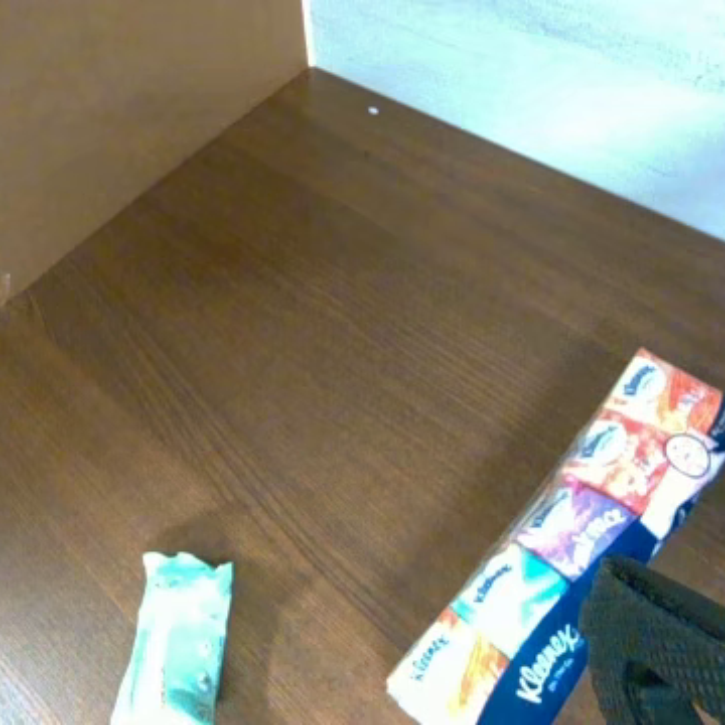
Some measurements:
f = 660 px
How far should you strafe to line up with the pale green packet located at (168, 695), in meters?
left 0.056 meters
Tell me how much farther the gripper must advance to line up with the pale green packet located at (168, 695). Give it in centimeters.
17.6 centimeters
